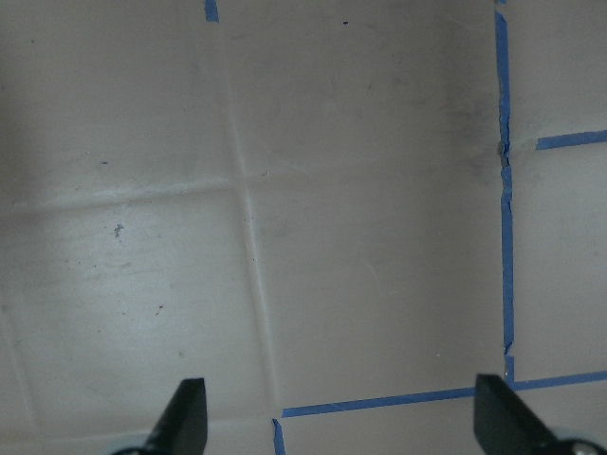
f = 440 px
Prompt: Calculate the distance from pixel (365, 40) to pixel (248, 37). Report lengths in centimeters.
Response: It comes to 9.9 cm.

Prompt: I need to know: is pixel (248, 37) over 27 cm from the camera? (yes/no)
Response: yes

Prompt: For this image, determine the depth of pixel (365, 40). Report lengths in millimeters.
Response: Roughly 371 mm from the viewpoint.

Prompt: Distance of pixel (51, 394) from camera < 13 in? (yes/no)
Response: no

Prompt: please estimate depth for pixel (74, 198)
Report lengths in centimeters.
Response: Pixel (74, 198) sits about 39.8 cm away.

